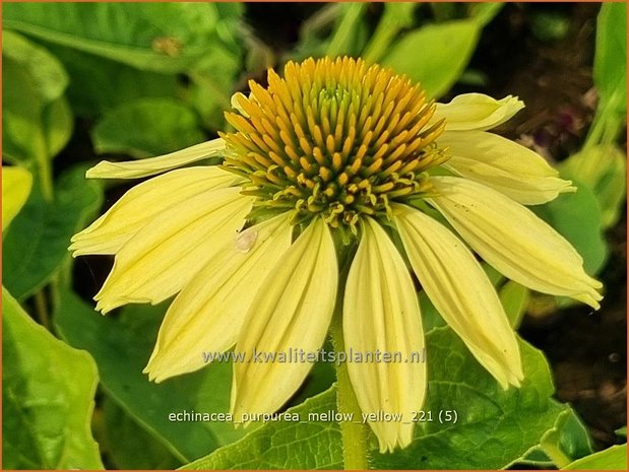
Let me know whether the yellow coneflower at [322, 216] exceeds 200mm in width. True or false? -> False.
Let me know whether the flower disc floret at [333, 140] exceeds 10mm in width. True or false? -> True.
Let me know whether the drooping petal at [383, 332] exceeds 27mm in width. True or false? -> False.
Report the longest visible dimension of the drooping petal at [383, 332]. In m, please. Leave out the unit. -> 0.035
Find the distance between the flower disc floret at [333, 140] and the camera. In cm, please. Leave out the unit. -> 20.6
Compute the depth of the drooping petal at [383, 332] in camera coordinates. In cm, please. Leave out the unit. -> 19.8
